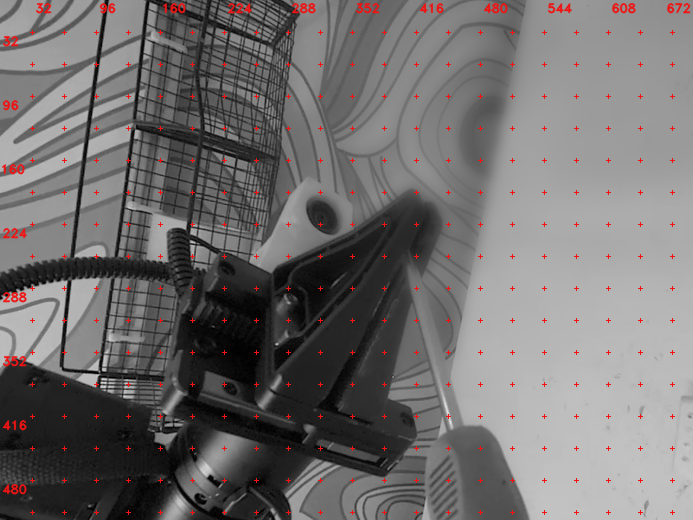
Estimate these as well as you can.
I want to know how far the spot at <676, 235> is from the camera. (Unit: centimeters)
34.1 cm
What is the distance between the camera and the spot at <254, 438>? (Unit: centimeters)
19.5 cm
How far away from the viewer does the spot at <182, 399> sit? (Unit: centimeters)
18.4 cm
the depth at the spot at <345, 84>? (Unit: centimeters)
65.3 cm
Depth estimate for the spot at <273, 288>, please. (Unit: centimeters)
21.9 cm
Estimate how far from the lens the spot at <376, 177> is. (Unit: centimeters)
66.6 cm
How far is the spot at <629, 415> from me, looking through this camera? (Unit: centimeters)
34.6 cm
